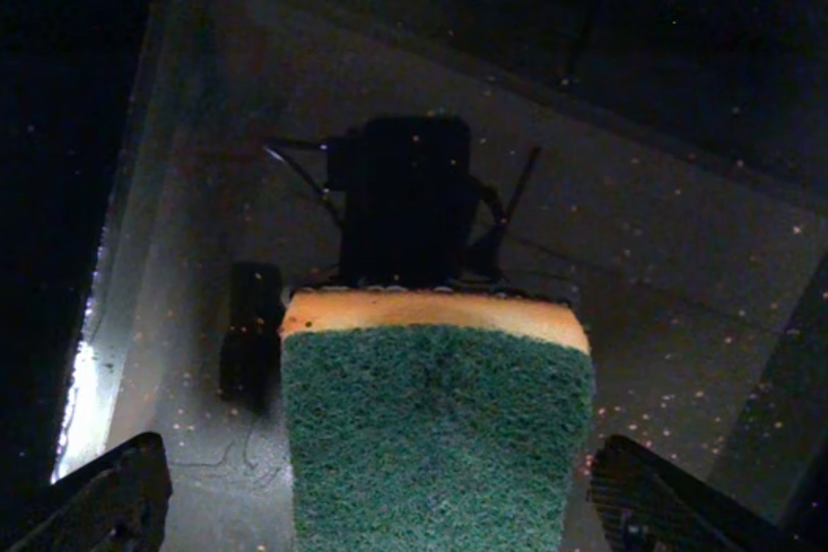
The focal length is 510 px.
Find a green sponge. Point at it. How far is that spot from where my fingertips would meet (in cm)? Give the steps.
Where the fingertips would meet: pixel (375, 463), depth: about 9.5 cm
Green sponge: pixel (438, 412), depth: about 8.9 cm
Forward = object depth - fingertip depth = 8.9 - 9.5 = -0.6 cm
Right of the fingertips: about 1.1 cm
Down from the fingertips: about -1.1 cm
Total distance = sqrt(forward^2 + right^2 + down^2) = sqrt((-0.6)^2 + 1.1^2 + (-1.1)^2) = 1.7 cm
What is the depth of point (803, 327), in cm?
11.5
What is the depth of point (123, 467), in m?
0.08
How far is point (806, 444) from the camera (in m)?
0.12
